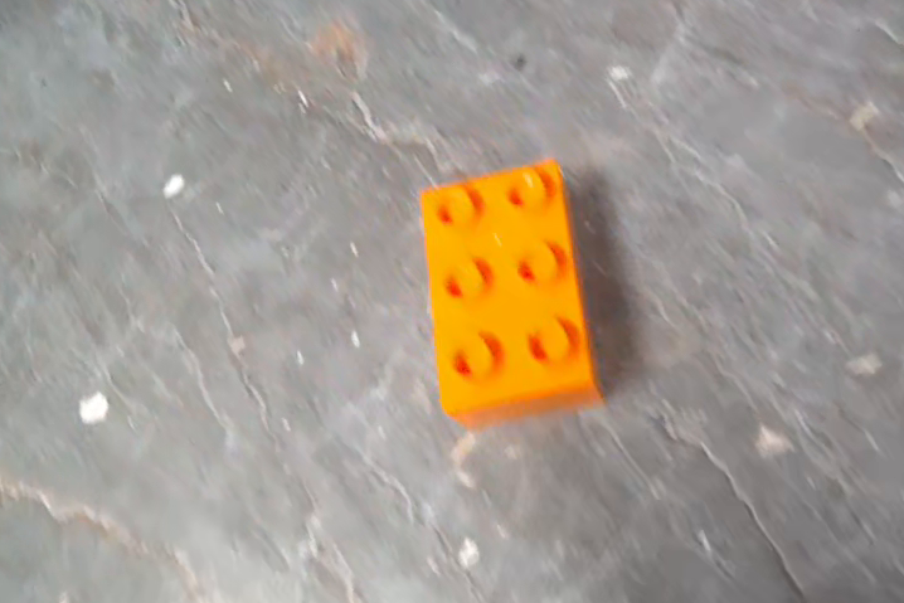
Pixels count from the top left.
the translucent orange six-stud plastic brick at column 515, row 363 grasp width: 3.1 centimeters
depth to the translucent orange six-stud plastic brick at column 515, row 363: 17.4 centimeters
the translucent orange six-stud plastic brick at column 515, row 363 overall length: 4.9 centimeters
